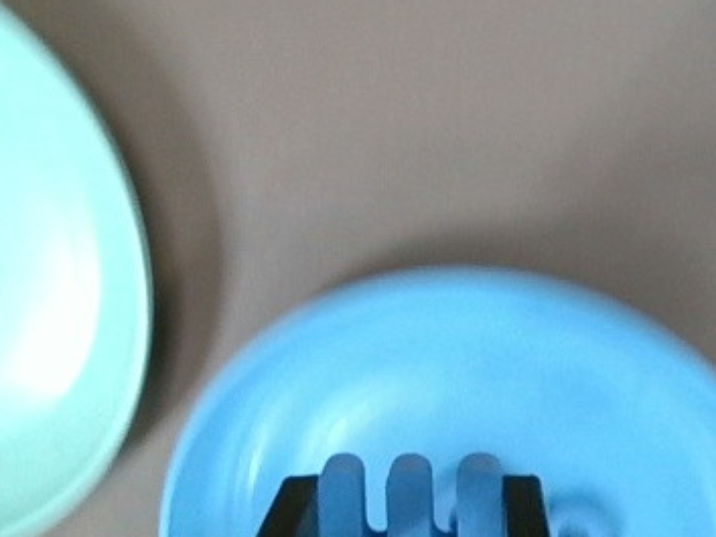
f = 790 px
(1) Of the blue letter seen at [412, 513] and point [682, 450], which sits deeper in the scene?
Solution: point [682, 450]
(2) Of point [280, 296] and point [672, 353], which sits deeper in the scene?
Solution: point [280, 296]
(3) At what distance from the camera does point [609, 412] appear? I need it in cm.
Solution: 24.0
